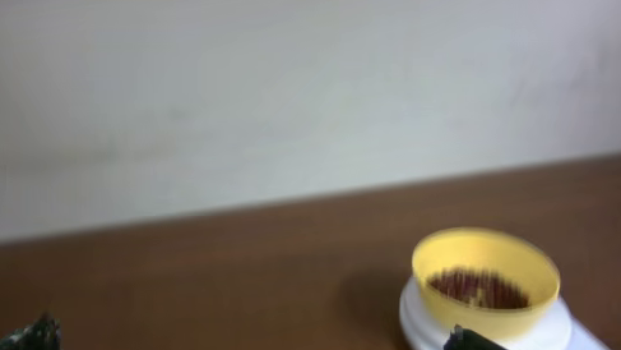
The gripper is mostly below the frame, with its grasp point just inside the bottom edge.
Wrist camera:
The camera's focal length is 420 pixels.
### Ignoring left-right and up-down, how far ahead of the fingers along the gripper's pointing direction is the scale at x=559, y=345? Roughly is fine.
approx. 0.19 metres

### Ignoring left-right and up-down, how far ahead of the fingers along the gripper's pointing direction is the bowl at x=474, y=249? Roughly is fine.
approx. 0.29 metres

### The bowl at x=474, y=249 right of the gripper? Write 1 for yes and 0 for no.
1

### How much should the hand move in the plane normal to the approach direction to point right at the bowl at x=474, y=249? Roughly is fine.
right: 0.22 metres and down: 0.16 metres

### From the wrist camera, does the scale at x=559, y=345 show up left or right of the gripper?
right

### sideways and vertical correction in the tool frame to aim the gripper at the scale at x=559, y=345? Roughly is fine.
right: 0.26 metres and down: 0.20 metres

